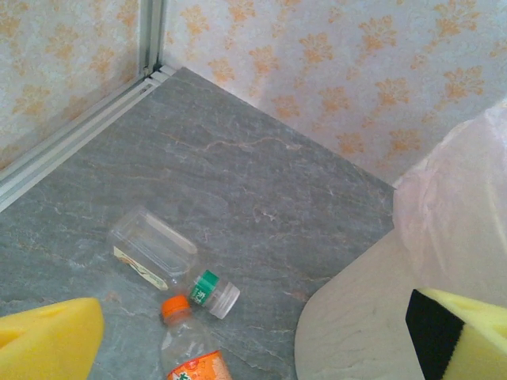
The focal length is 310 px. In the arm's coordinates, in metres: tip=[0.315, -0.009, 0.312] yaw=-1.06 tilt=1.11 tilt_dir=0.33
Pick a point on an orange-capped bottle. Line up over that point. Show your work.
Orange-capped bottle: at (189, 352)
Where the gripper would land: below the picture
Gap right in the picture ≈ 0.023 m
Gap up in the picture ≈ 0.024 m
Picture right, in the arm's axes = (cos(yaw), sin(yaw)) = (cos(-1.06), sin(-1.06)) = (0.489, -0.872)
Picture up, in the arm's axes = (-sin(yaw), cos(yaw)) = (0.872, 0.489)
Move = gap right × picture right + gap up × picture up = 0.023 × (0.489, -0.872) + 0.024 × (0.872, 0.489) = (0.032, -0.008) m
New position = tip + move = (0.315, -0.009) + (0.032, -0.008) = (0.347, -0.017) m
Distance to move = √(0.032² + (-0.008)²) = 0.033 m
Lined up before moving (within 0.02 m)? 0.033 ≥ 0.02, so no
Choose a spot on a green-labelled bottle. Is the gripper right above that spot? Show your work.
Green-labelled bottle: at (163, 260)
Where the gripper would land: below the picture
Gap right in the picture ≈ -0.017 m
Gap up in the picture ≈ 0.113 m
Picture right, in the arm's axes = (cos(yaw), sin(yaw)) = (cos(-1.06), sin(-1.06)) = (0.489, -0.872)
Picture up, in the arm's axes = (-sin(yaw), cos(yaw)) = (0.872, 0.489)
Move = gap right × picture right + gap up × picture up = -0.017 × (0.489, -0.872) + 0.113 × (0.872, 0.489) = (0.090, 0.070) m
New position = tip + move = (0.315, -0.009) + (0.090, 0.070) = (0.405, 0.061) m
Distance to move = √(0.090² + 0.070²) = 0.114 m
Lined up (within 0.02 m)? 0.114 ≥ 0.02, so no
